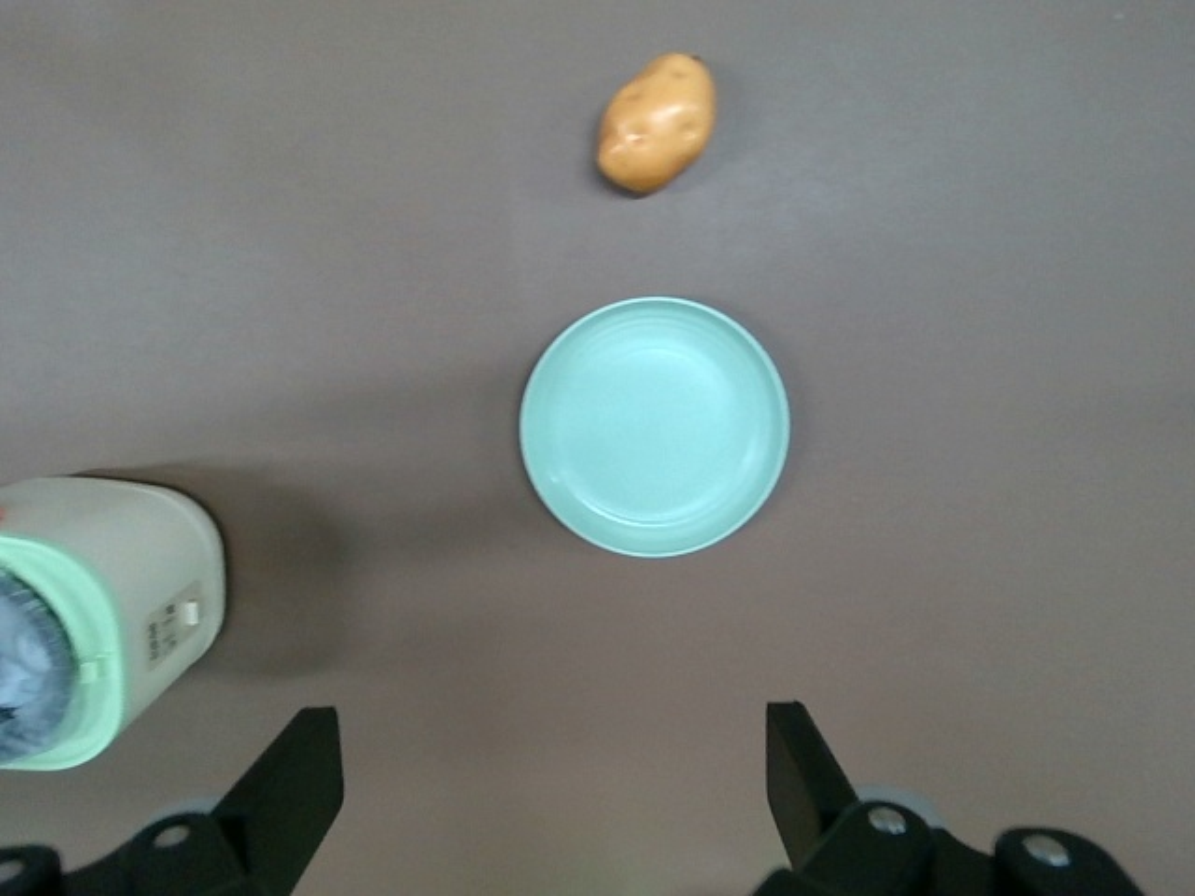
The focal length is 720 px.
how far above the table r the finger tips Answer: The drop is 41.6 centimeters.
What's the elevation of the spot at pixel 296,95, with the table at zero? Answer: Its height is 0.0 centimeters.
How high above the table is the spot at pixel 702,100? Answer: Its height is 4.6 centimeters.
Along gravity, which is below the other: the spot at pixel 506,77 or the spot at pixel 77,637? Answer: It's the spot at pixel 506,77.
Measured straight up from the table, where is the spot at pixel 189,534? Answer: It's 4.2 centimeters up.
